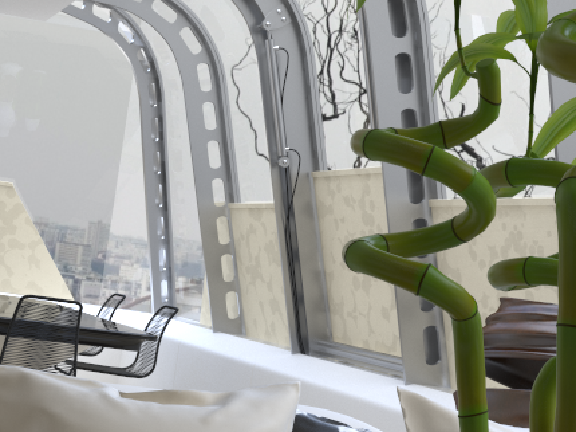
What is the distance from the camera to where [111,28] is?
999cm

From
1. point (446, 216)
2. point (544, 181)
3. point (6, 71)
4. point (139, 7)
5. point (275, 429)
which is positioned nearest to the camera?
point (544, 181)

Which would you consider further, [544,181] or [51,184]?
[51,184]

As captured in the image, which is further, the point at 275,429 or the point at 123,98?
the point at 123,98

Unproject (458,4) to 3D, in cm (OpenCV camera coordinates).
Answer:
(12, -14, 83)

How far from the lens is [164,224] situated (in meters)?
10.9

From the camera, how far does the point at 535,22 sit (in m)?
0.88

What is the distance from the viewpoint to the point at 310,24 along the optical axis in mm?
7634

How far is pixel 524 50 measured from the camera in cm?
561

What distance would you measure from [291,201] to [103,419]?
5.66 metres

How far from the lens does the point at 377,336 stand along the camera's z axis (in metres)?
7.22

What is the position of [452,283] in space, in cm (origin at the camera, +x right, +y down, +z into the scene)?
(10, 4, 75)

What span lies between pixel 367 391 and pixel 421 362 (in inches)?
13.1

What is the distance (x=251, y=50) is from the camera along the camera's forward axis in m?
8.59

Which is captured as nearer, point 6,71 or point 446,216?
point 446,216

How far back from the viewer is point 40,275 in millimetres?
10909

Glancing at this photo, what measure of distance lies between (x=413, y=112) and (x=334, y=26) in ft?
3.57

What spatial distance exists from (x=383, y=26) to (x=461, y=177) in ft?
18.7

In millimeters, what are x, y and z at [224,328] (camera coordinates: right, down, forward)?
(-499, 878, 9281)

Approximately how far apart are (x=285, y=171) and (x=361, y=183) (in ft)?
2.48

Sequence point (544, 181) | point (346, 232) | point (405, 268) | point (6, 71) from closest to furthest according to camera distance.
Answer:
1. point (405, 268)
2. point (544, 181)
3. point (346, 232)
4. point (6, 71)

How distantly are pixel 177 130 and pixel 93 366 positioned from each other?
3.16 meters

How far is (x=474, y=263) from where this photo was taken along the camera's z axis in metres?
6.10
